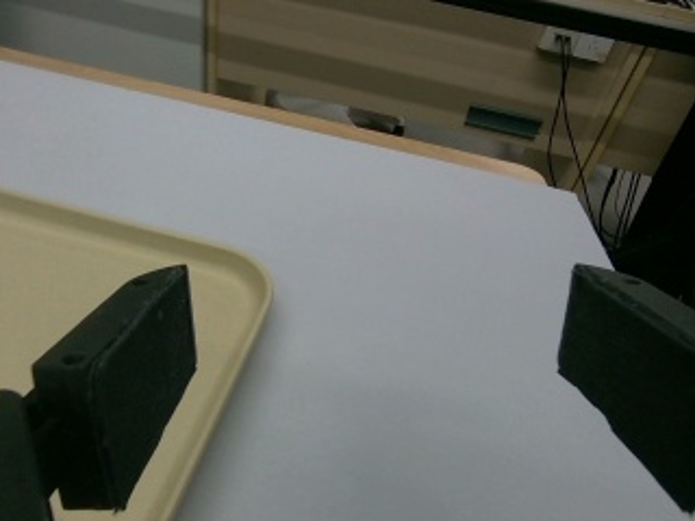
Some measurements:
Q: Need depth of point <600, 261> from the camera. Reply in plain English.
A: I'd say 31.8 cm.
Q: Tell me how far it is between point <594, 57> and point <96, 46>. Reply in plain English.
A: Around 141.5 cm, point to point.
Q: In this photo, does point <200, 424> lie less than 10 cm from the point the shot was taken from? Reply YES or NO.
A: NO.
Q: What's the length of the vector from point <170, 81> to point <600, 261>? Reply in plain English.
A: approx 143.0 cm
